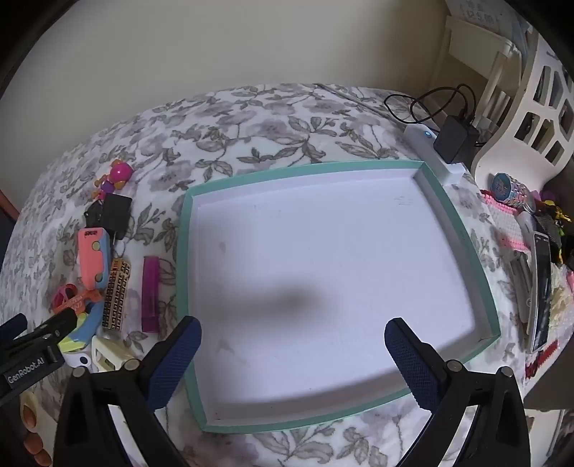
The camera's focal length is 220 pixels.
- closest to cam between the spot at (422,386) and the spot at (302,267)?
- The spot at (422,386) is nearer the lens.
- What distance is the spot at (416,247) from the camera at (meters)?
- That's 0.213 m.
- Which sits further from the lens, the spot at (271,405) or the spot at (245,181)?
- My answer is the spot at (245,181).
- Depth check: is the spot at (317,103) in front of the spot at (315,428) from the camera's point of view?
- Nope.
